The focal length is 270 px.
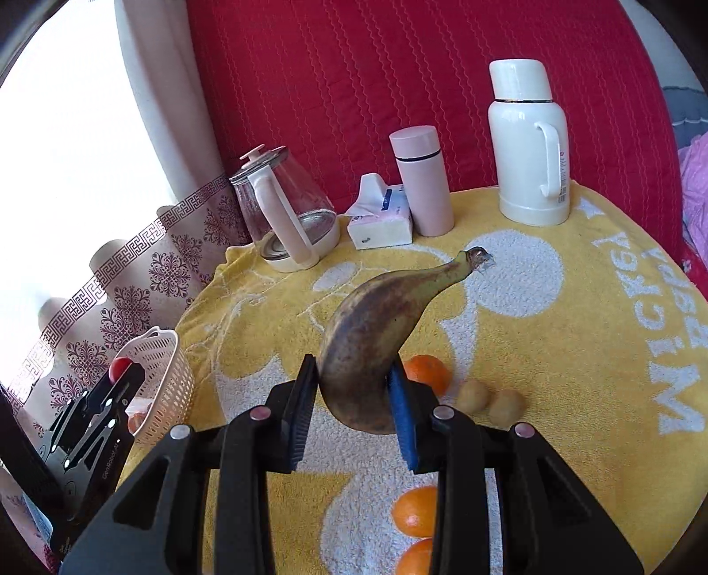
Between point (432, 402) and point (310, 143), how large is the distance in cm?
84.1

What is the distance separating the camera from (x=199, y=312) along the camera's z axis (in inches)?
16.88

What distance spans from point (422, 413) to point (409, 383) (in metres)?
0.017

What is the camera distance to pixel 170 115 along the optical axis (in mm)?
590

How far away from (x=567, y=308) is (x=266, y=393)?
0.325 meters

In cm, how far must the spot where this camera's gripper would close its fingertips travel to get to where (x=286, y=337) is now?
20.6

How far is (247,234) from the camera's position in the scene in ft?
3.343

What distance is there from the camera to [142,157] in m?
0.531

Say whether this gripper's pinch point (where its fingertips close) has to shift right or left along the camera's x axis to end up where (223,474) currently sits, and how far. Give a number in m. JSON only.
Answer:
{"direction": "left", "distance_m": 0.032}

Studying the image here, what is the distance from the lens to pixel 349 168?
76.1cm

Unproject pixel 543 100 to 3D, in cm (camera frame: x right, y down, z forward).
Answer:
(24.7, -24.7, 21.7)

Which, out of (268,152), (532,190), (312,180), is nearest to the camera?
(532,190)

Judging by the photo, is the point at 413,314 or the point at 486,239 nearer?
the point at 413,314

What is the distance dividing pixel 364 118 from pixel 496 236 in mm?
569

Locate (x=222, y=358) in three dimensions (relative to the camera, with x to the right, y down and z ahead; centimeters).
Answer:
(-16.9, 8.7, 32.2)

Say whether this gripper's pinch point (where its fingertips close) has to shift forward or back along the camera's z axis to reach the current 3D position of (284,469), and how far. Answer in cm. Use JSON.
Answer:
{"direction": "back", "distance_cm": 6.6}

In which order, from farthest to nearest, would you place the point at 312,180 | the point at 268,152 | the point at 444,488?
the point at 312,180 → the point at 268,152 → the point at 444,488

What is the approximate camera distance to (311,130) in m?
0.725

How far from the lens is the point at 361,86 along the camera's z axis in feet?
2.044

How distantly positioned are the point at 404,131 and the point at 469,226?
0.168 meters

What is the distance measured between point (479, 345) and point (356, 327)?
17.1 cm

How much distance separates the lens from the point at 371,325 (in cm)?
10.5

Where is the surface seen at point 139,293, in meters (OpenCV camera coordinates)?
(-0.567, 0.003, 0.564)

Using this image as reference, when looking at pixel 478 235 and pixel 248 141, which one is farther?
pixel 248 141

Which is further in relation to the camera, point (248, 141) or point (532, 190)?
point (248, 141)

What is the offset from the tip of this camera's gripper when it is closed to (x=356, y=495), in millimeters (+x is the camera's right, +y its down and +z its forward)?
(2, 116, 32)

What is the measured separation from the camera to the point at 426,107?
23.99 inches
